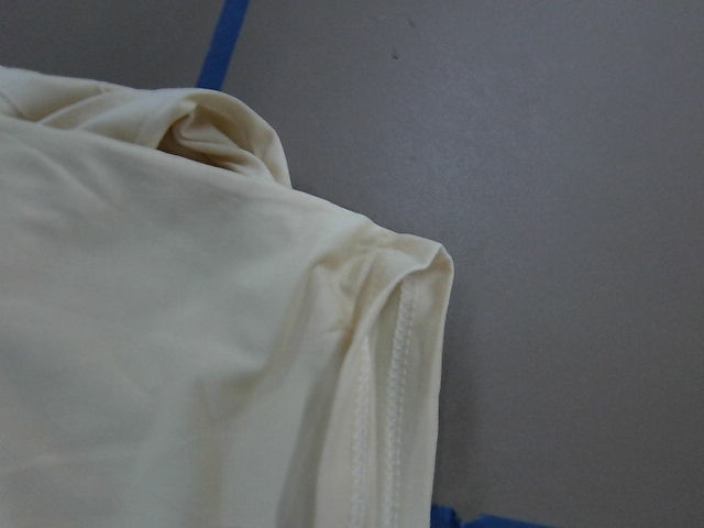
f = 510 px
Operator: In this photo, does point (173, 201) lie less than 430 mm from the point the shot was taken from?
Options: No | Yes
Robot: Yes
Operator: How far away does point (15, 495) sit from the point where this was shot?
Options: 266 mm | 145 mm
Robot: 145 mm
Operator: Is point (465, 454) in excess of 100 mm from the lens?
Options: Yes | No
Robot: Yes
